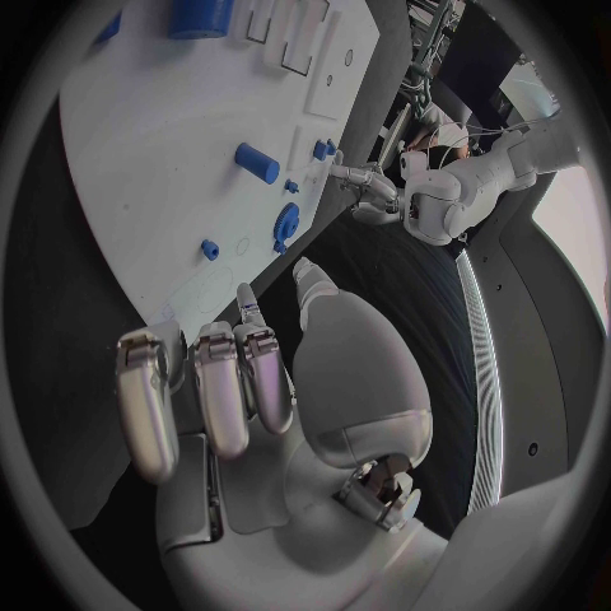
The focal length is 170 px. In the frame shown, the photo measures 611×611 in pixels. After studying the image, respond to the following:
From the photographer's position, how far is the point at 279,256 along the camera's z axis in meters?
0.37

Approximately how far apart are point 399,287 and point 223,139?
1340 millimetres

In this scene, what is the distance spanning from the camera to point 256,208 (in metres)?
0.19

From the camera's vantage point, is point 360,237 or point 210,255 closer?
point 210,255

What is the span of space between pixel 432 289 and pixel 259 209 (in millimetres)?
1819

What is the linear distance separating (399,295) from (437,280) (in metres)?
0.95

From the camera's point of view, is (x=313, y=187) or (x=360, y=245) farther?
(x=360, y=245)

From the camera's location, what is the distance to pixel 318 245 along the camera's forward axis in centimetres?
101.4

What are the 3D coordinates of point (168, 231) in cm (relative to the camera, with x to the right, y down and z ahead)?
(-9.7, -4.4, 9.8)

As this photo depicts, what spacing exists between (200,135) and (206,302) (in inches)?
6.59

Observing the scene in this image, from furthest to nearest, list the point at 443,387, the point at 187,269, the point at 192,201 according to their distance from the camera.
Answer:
1. the point at 443,387
2. the point at 187,269
3. the point at 192,201

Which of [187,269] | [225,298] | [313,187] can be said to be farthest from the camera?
[313,187]

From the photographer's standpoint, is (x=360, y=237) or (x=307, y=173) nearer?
(x=307, y=173)

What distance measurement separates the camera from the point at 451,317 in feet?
4.37

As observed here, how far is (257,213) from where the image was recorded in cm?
20.3

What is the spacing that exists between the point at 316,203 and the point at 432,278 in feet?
5.90

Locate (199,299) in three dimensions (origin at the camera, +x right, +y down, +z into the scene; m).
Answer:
(-0.127, -0.006, 0.191)

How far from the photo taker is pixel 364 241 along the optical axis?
4.134 ft

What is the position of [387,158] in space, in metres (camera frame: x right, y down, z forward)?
(0.906, -1.230, 1.392)

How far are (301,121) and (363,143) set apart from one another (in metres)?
0.38

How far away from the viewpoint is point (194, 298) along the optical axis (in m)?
0.18

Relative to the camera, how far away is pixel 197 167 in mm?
93

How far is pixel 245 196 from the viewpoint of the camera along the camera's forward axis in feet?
0.52
